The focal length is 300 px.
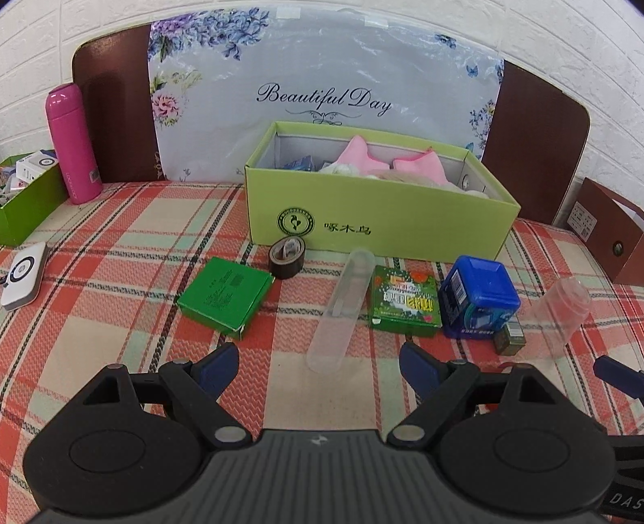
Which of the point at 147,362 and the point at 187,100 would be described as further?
the point at 187,100

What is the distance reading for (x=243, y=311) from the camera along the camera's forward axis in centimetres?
22.7

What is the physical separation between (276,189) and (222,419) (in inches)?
8.98

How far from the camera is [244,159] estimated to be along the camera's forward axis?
40.8 centimetres

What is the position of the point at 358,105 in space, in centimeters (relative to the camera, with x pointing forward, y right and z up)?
(35.5, 4.8, 20.4)

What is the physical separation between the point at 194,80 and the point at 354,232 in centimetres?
29.3

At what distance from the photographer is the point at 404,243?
304mm

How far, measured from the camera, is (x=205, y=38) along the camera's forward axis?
0.945 feet

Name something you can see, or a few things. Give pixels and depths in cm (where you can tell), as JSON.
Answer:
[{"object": "green flat box", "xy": [225, 296], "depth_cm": 23.6}, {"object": "pink bottle", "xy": [72, 143]}, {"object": "blue-lidded tub", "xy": [477, 298], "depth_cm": 21.4}, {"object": "dark tape roll", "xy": [287, 257], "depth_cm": 28.2}, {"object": "clear tube", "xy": [339, 310]}, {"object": "green printed packet", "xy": [406, 300], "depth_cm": 25.0}]

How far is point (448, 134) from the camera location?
1.225 feet

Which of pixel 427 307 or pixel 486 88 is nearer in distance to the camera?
pixel 427 307

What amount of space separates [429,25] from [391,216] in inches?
11.21

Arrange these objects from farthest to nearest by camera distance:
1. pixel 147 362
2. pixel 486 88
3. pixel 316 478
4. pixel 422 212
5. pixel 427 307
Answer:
pixel 486 88 > pixel 422 212 > pixel 427 307 > pixel 147 362 > pixel 316 478

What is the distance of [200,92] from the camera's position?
33.5 centimetres

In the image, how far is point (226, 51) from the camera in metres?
0.302

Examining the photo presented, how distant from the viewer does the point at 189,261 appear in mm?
284

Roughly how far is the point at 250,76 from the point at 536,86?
1.349 ft

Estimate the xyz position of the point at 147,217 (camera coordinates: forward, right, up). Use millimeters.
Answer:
(336, -222, 59)
